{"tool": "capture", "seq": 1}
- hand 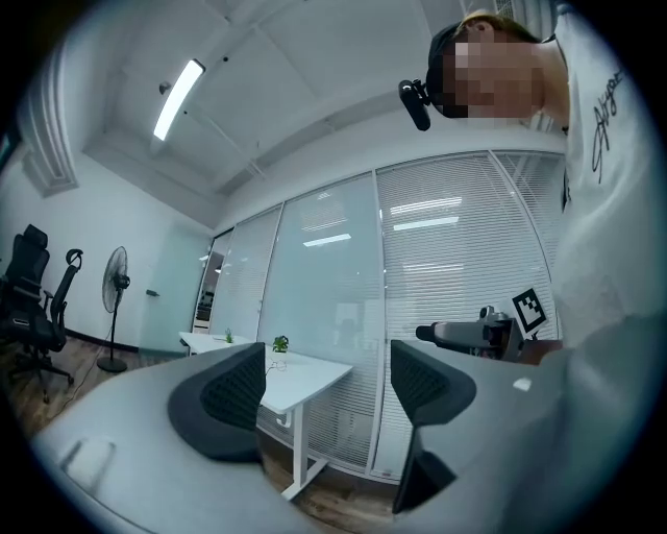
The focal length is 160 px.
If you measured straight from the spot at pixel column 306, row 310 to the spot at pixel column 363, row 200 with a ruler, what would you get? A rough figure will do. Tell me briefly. The distance is about 102 cm.
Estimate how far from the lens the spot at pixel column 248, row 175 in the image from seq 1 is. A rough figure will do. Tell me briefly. It's about 269 cm away.
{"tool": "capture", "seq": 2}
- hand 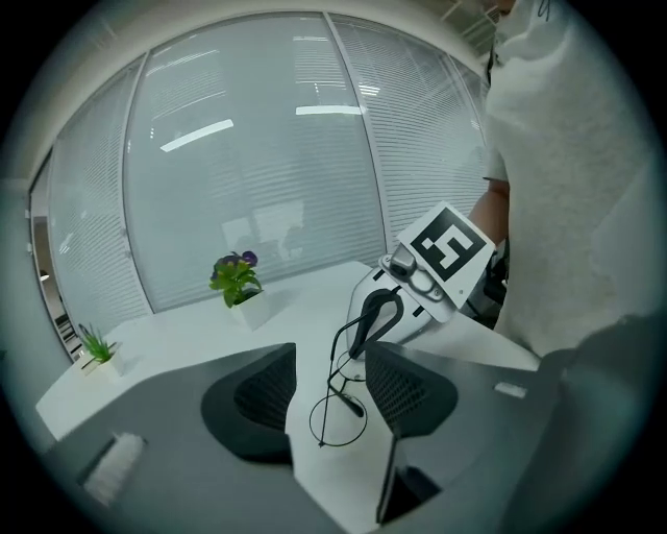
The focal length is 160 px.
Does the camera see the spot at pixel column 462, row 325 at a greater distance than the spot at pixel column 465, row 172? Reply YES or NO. NO
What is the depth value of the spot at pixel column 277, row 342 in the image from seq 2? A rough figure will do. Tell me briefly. About 25 cm from the camera.
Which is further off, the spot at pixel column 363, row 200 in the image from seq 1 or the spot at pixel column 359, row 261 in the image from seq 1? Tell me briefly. the spot at pixel column 363, row 200 in the image from seq 1
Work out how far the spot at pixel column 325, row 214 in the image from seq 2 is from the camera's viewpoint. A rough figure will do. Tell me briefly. Depth: 58 cm.
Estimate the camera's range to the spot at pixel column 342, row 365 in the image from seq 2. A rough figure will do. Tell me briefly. Maybe 19 cm.
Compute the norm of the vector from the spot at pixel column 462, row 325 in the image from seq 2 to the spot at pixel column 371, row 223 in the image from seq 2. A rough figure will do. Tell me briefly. I get 52 cm.
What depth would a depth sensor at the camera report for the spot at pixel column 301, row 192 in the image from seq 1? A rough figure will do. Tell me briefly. About 170 cm from the camera.
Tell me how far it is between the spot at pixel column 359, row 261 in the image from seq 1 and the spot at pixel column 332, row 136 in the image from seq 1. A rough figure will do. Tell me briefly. I get 208 cm.
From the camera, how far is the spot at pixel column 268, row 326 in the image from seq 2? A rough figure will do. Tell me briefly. Around 29 cm.
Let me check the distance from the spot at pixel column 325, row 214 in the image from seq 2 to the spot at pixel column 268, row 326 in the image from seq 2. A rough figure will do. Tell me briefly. My estimate is 44 cm.
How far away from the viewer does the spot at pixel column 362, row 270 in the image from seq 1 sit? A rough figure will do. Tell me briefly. Looks like 107 cm.
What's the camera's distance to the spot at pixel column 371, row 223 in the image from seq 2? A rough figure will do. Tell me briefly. Its depth is about 63 cm.
